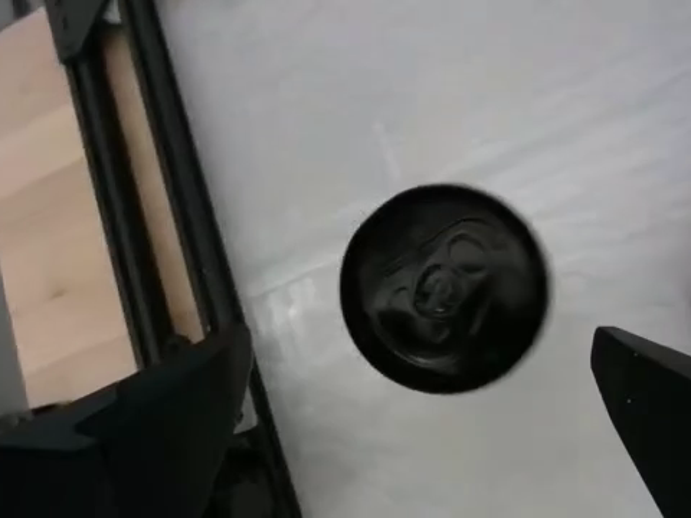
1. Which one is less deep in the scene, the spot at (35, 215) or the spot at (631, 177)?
The nearer one is the spot at (631, 177).
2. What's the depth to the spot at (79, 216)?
351 millimeters, roughly.
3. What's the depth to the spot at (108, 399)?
It's 72 millimeters away.
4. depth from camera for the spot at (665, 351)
Maybe 85 millimeters.
